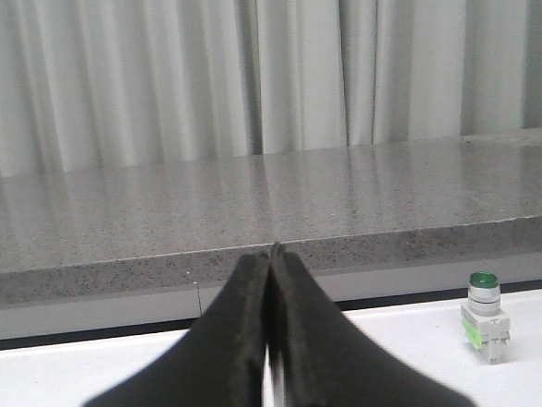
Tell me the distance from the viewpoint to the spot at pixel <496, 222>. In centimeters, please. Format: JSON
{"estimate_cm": 52.5}

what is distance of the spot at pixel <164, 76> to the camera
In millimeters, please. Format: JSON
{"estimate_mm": 1054}

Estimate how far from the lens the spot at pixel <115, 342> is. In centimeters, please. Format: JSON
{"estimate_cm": 53.5}

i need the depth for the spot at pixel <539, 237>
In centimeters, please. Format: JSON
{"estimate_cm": 53.5}

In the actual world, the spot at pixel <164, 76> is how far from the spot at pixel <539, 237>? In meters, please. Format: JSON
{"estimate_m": 0.838}

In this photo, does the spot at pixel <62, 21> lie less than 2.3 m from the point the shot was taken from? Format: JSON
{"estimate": true}

